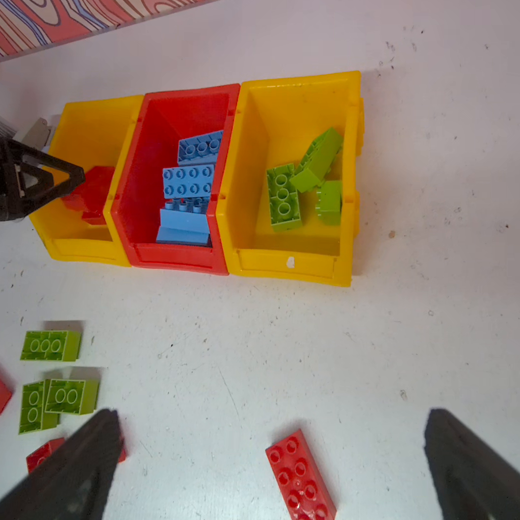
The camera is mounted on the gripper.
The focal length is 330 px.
[request] Which direction, as seen by the camera, would carry the green brick at x=49, y=346 away from the red lego at x=295, y=468 rather than toward it: left or right?
[reply] left
[request] After swapping the green brick at x=49, y=346 with the red lego at x=295, y=468, is the red lego at x=295, y=468 on the left or right side of the green brick at x=49, y=346, as seen by the camera?
[reply] left
